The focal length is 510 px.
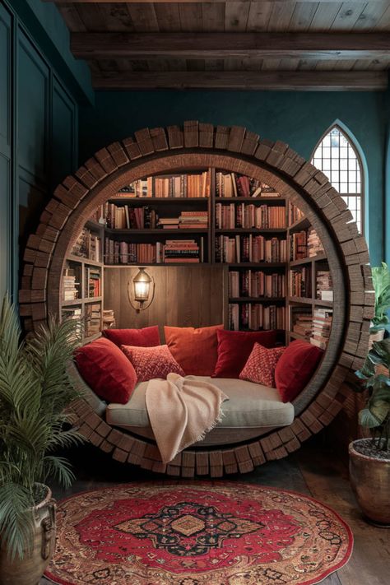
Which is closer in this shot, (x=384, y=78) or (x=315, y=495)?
(x=315, y=495)

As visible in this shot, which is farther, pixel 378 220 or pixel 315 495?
pixel 378 220

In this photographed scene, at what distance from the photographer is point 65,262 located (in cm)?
348

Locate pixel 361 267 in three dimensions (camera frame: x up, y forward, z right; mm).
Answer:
(164, 3420, 1109)

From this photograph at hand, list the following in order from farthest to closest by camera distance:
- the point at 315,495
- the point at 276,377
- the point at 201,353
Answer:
the point at 201,353 → the point at 276,377 → the point at 315,495

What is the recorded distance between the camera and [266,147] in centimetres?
346

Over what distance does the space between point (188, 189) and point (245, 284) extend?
1.10 meters

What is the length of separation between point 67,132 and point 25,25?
1.15m

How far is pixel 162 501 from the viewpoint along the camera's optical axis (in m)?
3.07

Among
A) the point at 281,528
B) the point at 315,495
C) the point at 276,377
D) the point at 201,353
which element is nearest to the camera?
the point at 281,528

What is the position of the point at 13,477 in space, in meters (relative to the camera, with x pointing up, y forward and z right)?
(-0.81, 2.25, -0.80)

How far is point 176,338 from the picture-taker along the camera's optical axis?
180 inches

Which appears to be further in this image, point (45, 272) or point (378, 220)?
point (378, 220)

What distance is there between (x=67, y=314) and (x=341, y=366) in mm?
2030

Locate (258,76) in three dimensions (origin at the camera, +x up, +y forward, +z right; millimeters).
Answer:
(1911, 4555, 565)

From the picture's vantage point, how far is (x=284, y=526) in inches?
107

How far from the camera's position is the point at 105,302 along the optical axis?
17.2 feet

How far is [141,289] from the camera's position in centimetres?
507

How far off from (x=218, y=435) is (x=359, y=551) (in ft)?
3.83

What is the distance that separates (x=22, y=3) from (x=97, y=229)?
2147mm

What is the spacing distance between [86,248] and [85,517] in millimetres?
2290

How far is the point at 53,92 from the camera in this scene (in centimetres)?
399

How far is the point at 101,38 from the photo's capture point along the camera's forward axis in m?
3.94
